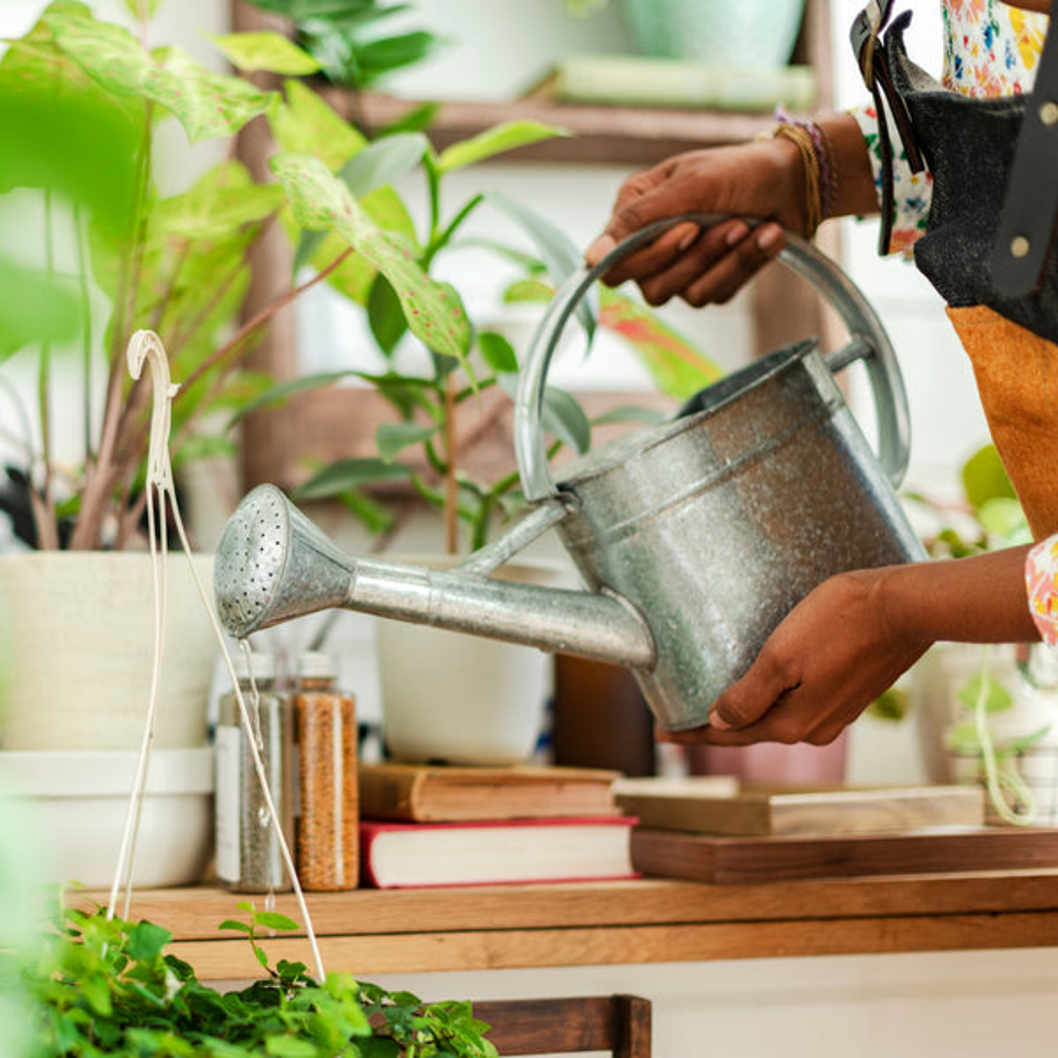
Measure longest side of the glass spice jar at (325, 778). Maybe 0.16 m.
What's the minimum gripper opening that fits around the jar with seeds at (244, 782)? Maybe 0.05 m.
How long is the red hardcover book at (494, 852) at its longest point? It's about 0.19 m long.
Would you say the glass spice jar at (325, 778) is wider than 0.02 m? yes
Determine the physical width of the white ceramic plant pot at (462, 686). Something like 0.17 m.
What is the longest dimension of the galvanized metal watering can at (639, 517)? 0.44 m or so.
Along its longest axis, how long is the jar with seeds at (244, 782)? About 0.16 m, I think.
